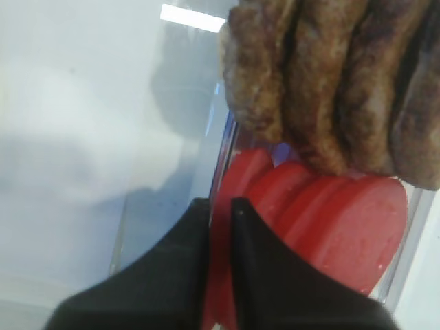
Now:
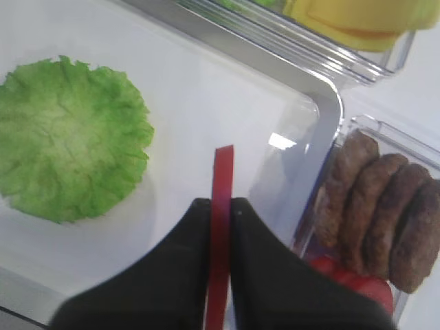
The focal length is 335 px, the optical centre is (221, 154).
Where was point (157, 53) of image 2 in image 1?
out of view
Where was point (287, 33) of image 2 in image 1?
out of view
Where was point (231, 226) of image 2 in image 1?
on the gripper
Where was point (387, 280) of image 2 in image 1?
[394, 176]
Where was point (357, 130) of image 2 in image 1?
out of view
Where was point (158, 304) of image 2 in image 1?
on the gripper
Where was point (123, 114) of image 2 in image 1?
out of view
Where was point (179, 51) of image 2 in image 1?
out of view
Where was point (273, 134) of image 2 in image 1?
out of view
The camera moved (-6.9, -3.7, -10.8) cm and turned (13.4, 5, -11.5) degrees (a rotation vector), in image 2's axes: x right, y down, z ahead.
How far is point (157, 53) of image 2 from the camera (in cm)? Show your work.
Match in image 1: out of view, so can't triangulate
Depth by eye ≈ 27.6 cm
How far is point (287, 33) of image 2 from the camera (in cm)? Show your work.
Match in image 1: out of view, so can't triangulate
Depth by eye ≈ 24.0 cm
